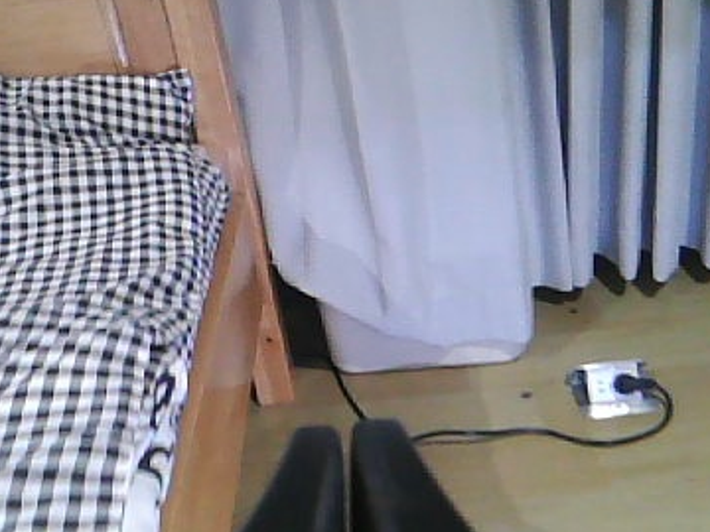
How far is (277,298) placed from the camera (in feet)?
5.096

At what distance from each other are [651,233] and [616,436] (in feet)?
1.389

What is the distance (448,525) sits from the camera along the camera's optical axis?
0.303 feet

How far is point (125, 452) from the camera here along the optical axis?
75.5 centimetres

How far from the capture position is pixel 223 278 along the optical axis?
1.201 metres

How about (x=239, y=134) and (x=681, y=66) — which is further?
(x=681, y=66)

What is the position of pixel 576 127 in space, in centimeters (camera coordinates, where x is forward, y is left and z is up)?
(159.2, -36.0, 22.6)

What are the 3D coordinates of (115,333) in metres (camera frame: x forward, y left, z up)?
(0.864, 0.212, -0.060)

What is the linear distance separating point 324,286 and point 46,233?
1.604 ft

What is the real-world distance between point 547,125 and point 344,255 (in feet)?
1.315

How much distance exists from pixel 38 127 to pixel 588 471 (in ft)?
2.957

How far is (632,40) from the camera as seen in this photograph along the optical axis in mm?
1526

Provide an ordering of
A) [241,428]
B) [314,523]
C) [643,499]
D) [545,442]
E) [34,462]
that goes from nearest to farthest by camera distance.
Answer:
1. [314,523]
2. [34,462]
3. [241,428]
4. [643,499]
5. [545,442]

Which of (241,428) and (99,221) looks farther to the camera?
(241,428)

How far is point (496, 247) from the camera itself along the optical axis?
153.0cm

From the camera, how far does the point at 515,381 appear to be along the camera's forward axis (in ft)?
5.287

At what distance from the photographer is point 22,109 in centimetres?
128.1

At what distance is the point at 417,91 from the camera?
1444 millimetres

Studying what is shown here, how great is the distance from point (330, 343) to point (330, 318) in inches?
2.58

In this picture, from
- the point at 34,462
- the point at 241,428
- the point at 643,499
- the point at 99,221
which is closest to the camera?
the point at 34,462

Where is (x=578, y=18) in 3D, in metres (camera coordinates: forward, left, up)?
(1.504, -0.343, 0.380)

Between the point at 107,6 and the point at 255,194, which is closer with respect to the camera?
the point at 107,6

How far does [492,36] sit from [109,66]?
1.783 feet
